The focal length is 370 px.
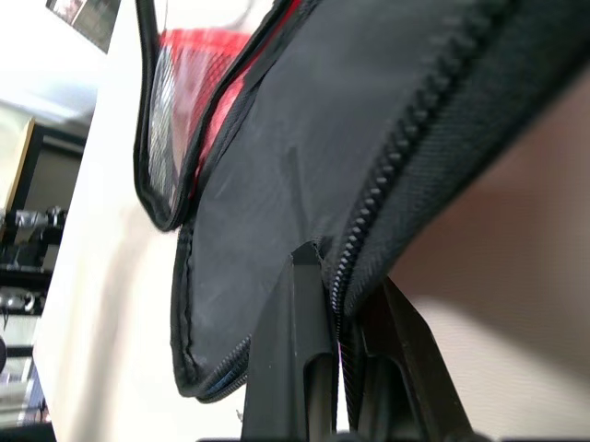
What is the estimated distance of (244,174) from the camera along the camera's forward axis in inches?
6.44

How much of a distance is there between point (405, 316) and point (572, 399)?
1.94 inches

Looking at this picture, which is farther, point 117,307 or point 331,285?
point 117,307

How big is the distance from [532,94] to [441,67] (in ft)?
0.061

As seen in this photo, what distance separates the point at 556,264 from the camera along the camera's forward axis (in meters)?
0.082

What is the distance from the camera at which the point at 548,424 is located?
0.272 feet

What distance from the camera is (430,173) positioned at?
0.074m

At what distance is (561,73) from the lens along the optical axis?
63mm

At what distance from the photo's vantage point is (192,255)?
0.194 meters

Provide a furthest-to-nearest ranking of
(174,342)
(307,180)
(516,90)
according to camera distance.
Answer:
1. (174,342)
2. (307,180)
3. (516,90)

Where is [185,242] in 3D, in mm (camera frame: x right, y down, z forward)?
(-59, 12, 205)

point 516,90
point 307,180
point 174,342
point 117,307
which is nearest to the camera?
point 516,90

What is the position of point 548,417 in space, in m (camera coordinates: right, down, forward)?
(0.060, 0.045, 0.083)

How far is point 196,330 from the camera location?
17.2cm

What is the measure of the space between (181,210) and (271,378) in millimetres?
173

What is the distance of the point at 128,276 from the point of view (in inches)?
12.53

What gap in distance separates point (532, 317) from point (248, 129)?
0.135m

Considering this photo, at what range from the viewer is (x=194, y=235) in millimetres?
193

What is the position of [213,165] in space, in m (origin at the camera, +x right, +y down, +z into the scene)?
(-0.041, -0.030, 0.195)

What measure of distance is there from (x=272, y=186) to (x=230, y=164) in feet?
0.155

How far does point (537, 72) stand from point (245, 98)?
14.1cm

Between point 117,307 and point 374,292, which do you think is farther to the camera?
point 117,307
